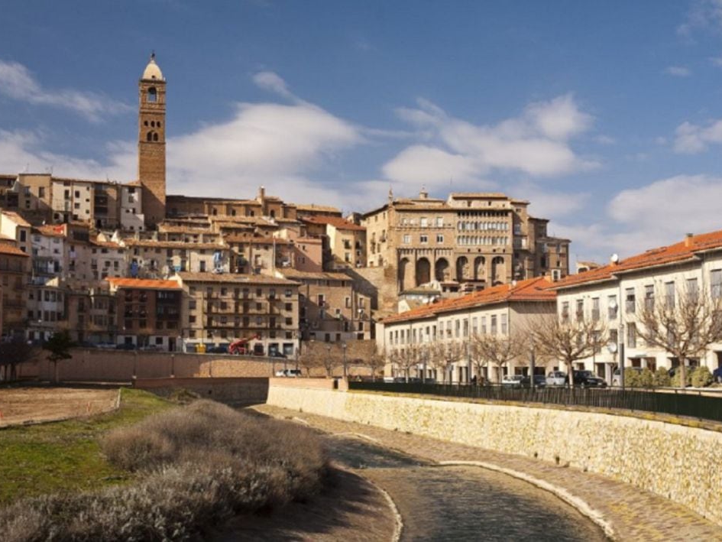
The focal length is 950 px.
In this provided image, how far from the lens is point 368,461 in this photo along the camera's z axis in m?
46.1

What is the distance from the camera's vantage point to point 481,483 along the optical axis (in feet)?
119

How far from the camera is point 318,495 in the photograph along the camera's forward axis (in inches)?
1149

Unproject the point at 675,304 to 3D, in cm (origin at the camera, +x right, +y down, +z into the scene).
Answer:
(1929, 206, 5837)

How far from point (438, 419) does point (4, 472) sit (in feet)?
109

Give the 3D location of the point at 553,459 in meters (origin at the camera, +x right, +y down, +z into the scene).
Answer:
(7.75, 7.60, 38.29)

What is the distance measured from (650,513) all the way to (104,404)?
40.4 metres

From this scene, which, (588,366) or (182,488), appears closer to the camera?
(182,488)

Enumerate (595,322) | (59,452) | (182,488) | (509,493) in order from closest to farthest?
(182,488), (59,452), (509,493), (595,322)

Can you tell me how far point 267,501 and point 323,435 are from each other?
37581mm

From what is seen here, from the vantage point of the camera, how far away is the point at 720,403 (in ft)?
83.5

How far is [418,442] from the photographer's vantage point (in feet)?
174

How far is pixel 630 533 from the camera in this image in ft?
83.4

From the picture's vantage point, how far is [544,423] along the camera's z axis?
4026 centimetres

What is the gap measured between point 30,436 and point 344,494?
1050cm

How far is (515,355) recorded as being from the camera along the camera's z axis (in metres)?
75.4

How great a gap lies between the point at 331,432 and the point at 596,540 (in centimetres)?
3982

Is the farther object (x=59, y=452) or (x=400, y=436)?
(x=400, y=436)

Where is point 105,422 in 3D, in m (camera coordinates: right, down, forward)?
(-10.81, 6.39, 40.32)

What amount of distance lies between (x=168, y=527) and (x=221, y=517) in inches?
95.1

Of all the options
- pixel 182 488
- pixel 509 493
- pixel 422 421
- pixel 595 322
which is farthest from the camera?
pixel 595 322

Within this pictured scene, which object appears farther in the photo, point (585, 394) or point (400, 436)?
point (400, 436)

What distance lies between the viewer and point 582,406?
37223mm
